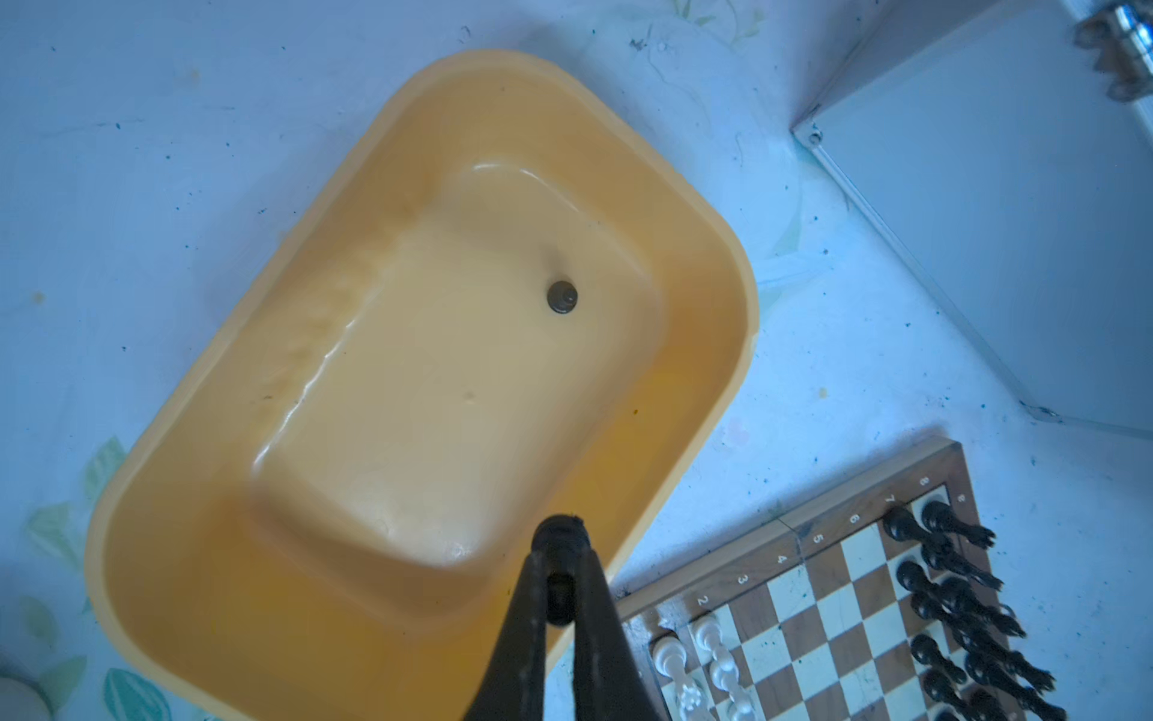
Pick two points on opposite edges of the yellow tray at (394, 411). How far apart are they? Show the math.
True size ≈ 16.2 cm
Opposite edges: (247, 293), (619, 567)
Size in the image = √((619 - 247)² + (567 - 293)²) = 462 px
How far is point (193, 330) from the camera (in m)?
0.19
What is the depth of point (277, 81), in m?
0.19
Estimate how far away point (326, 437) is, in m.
0.20
